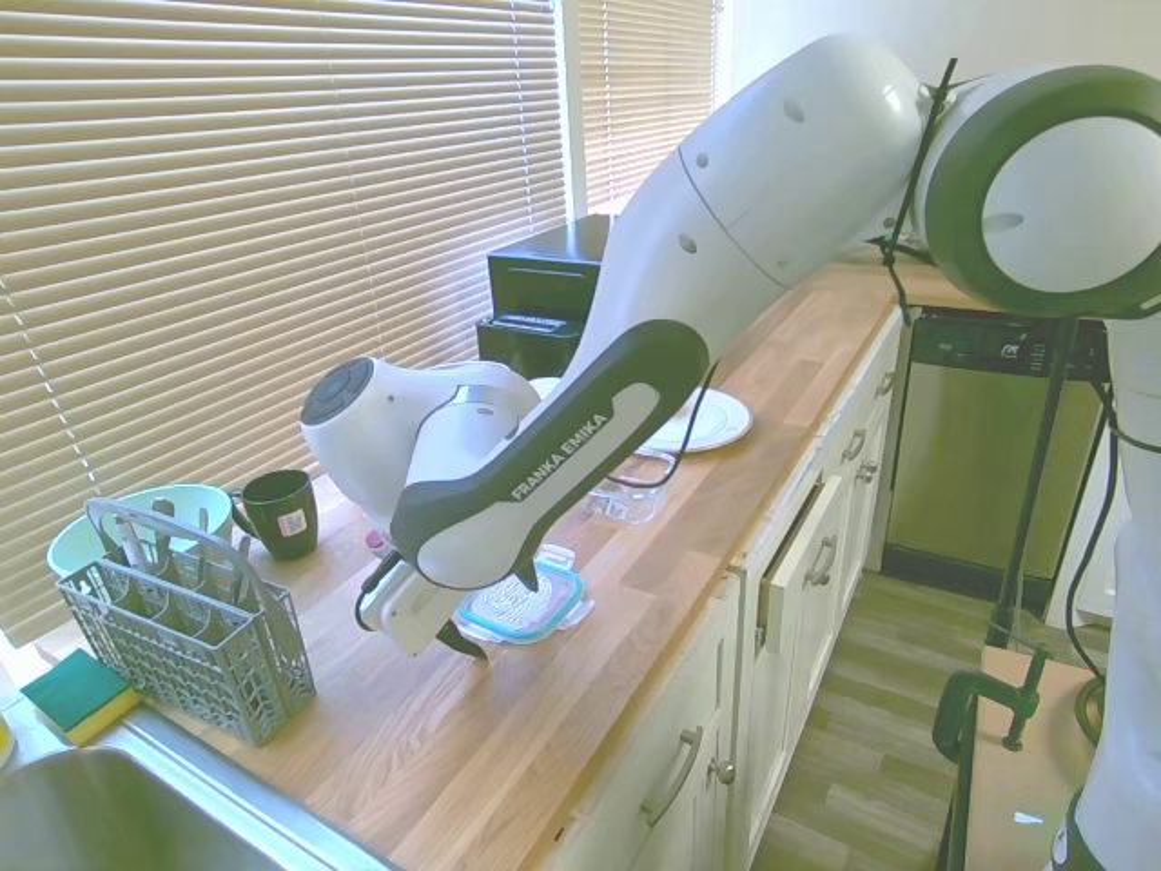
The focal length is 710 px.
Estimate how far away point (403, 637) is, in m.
0.64
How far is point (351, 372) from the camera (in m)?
0.54
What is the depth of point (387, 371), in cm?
53.7
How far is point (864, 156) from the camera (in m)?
0.35
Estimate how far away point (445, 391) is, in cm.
53.3
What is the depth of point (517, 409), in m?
0.54
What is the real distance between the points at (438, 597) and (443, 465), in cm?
21.8
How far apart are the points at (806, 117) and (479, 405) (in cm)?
28.7
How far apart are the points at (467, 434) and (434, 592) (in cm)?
21.3
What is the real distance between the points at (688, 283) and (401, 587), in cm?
37.7
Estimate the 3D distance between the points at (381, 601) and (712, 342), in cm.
37.3
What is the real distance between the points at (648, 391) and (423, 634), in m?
0.37
